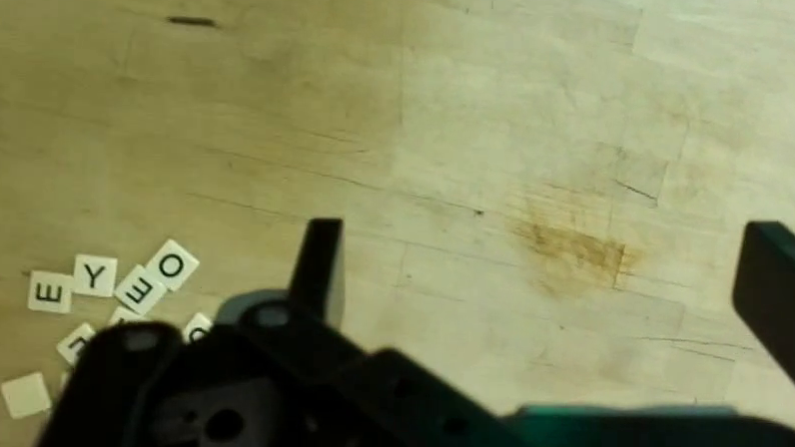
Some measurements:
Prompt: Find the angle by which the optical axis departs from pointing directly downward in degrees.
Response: 10

